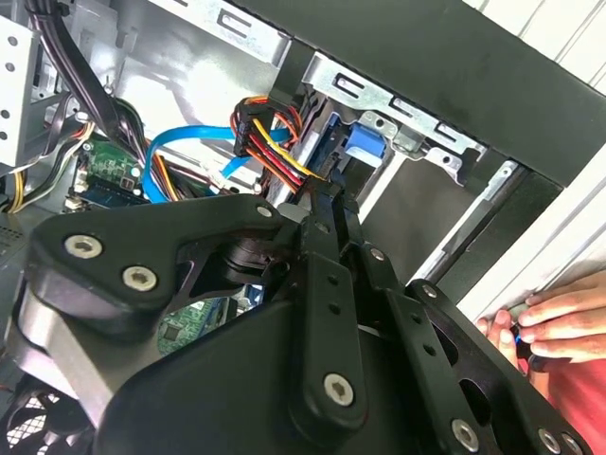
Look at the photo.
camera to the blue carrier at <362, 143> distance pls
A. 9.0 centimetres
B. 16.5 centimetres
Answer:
B
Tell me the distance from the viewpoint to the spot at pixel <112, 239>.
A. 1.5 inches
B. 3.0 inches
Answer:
B
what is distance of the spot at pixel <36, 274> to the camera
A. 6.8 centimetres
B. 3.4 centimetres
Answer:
A
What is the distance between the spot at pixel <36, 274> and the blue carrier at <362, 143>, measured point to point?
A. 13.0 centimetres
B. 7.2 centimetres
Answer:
A
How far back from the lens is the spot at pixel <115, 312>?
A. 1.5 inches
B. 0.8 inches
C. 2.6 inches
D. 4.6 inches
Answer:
C
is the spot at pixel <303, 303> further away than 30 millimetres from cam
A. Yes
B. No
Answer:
A
